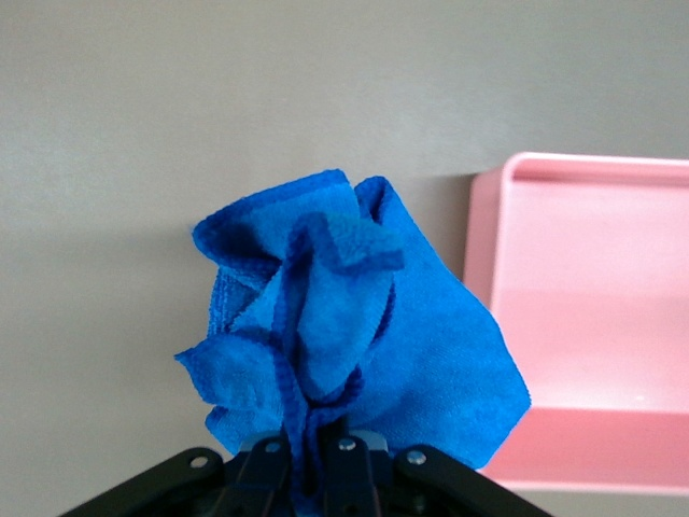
Give me the depth of point x=287, y=281. Give it in cm. Digits only.
12.9
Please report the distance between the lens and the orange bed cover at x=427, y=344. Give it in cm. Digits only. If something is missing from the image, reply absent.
absent
How far away from the viewer does the wad at x=345, y=345 sit (cm)? Digits only. If something is missing from the image, reply absent.
12.5
How far away from the viewer does point x=404, y=231 sit (cm)? Digits only.
15.3
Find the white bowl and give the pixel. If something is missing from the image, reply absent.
absent
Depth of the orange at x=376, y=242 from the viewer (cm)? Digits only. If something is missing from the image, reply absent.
absent
